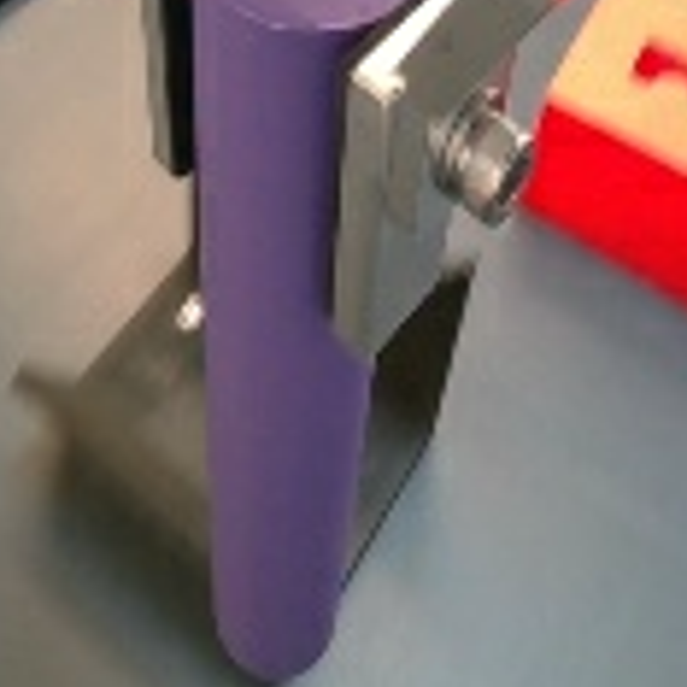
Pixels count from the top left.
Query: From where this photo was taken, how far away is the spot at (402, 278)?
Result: Approximately 14.2 centimeters.
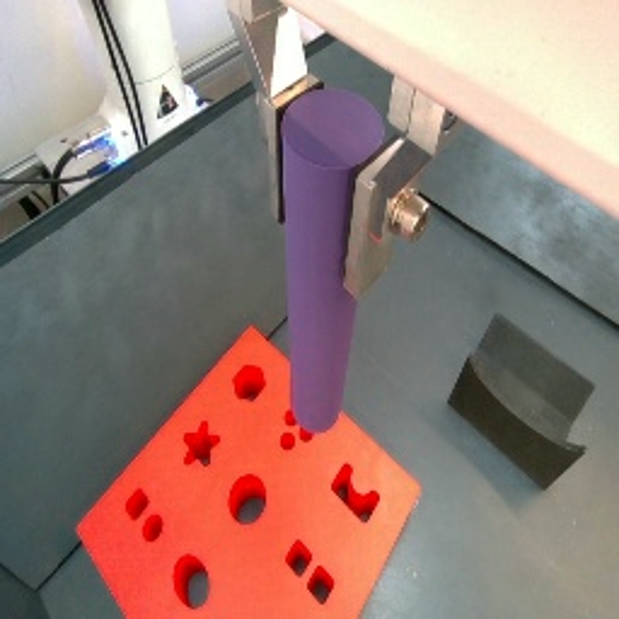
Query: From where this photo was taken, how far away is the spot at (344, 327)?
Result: Approximately 19.0 centimeters.
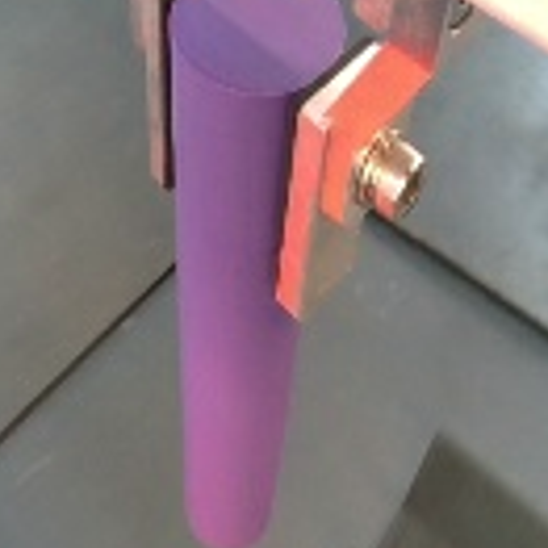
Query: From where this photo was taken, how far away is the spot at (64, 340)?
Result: Approximately 42.3 centimeters.
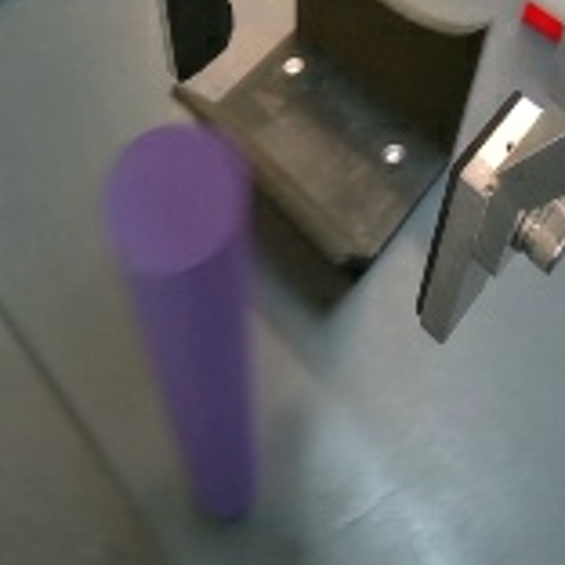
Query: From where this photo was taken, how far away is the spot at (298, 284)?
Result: Approximately 29.4 centimeters.
